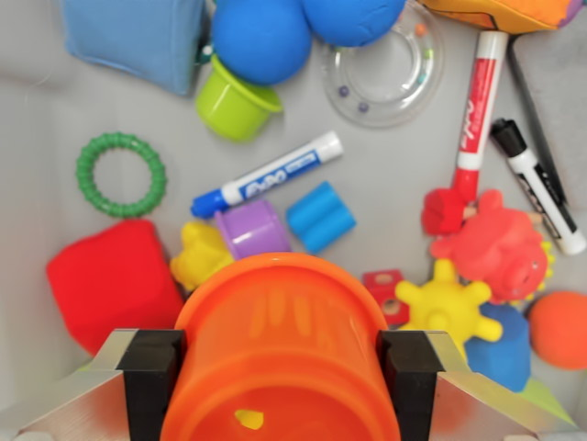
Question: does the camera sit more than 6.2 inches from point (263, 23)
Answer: Yes

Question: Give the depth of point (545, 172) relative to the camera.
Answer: 36.1 centimetres

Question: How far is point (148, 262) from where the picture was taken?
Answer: 33.4 centimetres

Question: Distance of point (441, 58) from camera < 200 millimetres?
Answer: No

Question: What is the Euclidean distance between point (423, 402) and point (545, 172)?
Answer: 31.6 centimetres

